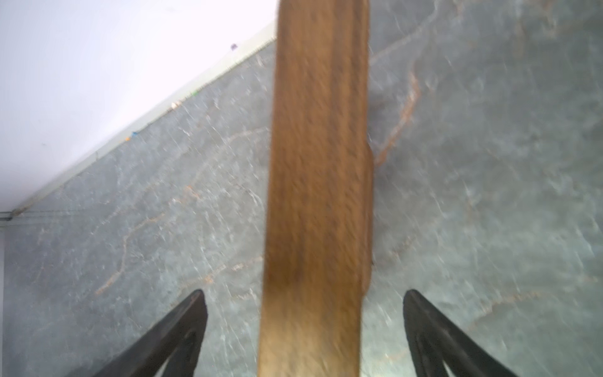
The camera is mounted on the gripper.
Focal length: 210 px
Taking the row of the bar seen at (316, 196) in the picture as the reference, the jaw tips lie below it.
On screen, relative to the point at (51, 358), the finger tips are higher.
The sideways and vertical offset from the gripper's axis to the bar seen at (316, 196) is 0.5cm to the right and 4.0cm up.
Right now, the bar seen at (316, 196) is 4.6cm from the gripper tips.
